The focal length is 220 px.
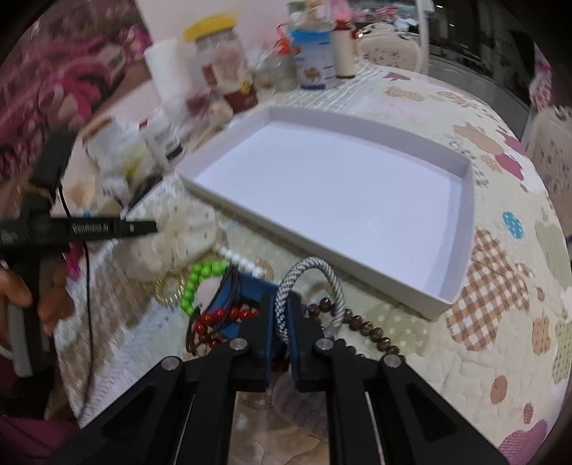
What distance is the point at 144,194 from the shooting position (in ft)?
1.01

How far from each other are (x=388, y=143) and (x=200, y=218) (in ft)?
0.82

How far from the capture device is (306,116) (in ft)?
0.95

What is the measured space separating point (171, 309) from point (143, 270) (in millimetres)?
45

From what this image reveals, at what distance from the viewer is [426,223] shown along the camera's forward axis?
17.6cm

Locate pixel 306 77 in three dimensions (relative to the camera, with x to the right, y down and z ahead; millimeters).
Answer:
(76, -411, 419)

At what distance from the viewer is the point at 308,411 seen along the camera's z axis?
0.09 m

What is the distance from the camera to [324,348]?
7.3 cm

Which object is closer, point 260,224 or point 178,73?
point 260,224

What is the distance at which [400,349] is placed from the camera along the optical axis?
12.6 cm

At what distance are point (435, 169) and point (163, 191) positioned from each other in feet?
1.26

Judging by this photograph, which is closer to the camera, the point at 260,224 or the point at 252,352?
the point at 252,352

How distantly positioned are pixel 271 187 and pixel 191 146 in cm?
22.6

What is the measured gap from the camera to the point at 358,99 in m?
0.37

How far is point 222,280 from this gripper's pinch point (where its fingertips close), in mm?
47

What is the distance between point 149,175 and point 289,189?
0.27m

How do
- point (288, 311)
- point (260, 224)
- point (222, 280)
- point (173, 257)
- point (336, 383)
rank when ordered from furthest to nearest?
point (260, 224) → point (173, 257) → point (222, 280) → point (288, 311) → point (336, 383)

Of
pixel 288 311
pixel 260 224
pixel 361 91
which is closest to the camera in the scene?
pixel 288 311

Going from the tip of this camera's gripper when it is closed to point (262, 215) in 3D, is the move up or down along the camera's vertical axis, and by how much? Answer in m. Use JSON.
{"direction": "up", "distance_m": 0.061}

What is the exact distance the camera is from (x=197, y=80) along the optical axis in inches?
14.88

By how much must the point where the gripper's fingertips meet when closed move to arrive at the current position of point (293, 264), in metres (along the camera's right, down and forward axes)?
(0.014, -0.020, 0.056)

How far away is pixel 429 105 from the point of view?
330mm

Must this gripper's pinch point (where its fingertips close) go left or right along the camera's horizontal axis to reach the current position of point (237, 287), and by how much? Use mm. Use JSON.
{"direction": "left", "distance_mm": 28}

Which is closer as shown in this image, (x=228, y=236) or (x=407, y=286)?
(x=407, y=286)

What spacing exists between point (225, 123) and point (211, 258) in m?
0.32

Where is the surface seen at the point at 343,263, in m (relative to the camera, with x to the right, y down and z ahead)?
(0.049, 0.013, 0.154)

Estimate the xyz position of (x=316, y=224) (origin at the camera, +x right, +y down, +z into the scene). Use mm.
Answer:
(38, -19, 202)
